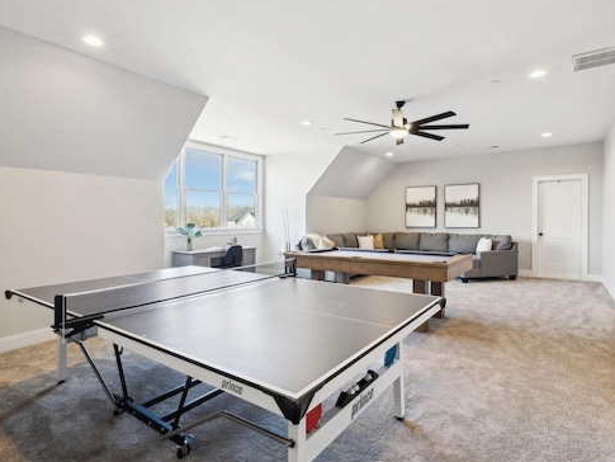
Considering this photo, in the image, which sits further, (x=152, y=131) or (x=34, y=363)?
(x=152, y=131)

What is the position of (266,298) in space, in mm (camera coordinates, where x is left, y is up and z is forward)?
(242, -416, 2216)

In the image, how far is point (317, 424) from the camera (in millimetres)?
1400

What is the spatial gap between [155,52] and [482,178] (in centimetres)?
691

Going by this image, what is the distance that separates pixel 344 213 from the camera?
336 inches

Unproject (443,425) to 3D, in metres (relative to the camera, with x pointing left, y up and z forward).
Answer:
(-0.82, -1.16, 2.10)

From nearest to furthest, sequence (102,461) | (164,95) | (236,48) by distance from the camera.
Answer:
1. (102,461)
2. (236,48)
3. (164,95)

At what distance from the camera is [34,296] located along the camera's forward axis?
228 cm

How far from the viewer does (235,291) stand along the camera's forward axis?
245 centimetres

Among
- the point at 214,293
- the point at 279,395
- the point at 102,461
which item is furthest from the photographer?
the point at 214,293

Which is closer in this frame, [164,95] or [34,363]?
[34,363]

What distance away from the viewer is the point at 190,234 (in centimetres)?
600

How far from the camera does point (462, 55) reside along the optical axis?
3.00 m

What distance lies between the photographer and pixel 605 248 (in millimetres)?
5879

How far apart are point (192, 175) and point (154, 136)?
7.85 ft

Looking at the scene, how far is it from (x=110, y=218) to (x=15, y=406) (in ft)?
7.21

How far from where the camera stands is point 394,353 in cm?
204

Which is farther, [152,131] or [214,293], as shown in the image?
[152,131]

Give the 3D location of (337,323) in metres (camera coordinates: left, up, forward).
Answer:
(-0.15, -0.44, 1.69)

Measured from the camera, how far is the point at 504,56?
3.00m

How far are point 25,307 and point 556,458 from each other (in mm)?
4437

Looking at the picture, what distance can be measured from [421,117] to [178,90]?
3.21 m

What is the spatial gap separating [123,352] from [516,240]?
7.27 meters
